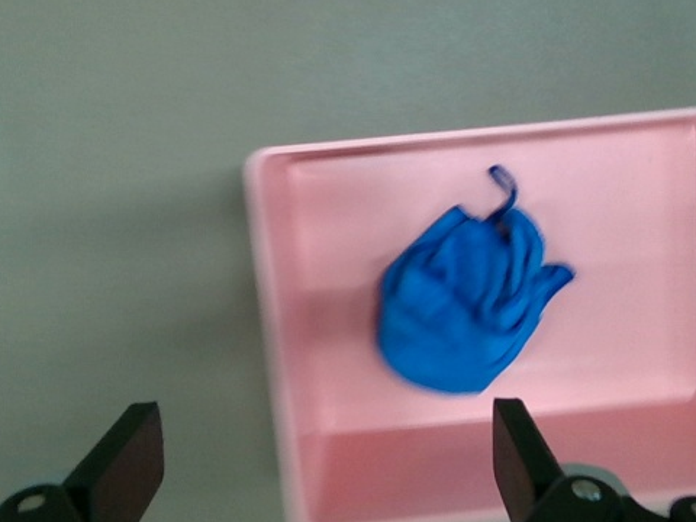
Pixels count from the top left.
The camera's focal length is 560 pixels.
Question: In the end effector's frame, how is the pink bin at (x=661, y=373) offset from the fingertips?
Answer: 24.7 centimeters right / 10.3 centimeters down / 26.0 centimeters forward

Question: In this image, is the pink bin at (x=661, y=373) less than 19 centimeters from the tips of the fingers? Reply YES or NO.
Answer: NO

